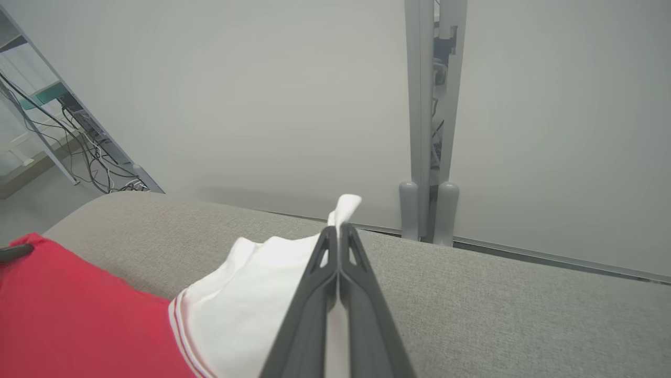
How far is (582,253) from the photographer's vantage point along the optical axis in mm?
424

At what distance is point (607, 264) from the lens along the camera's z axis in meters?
0.420
